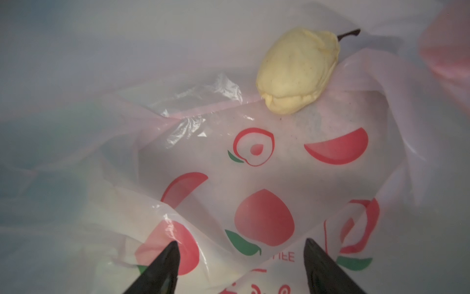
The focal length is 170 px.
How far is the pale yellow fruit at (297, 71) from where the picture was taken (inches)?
6.0 inches
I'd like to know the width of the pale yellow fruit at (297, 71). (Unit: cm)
6.7 centimeters
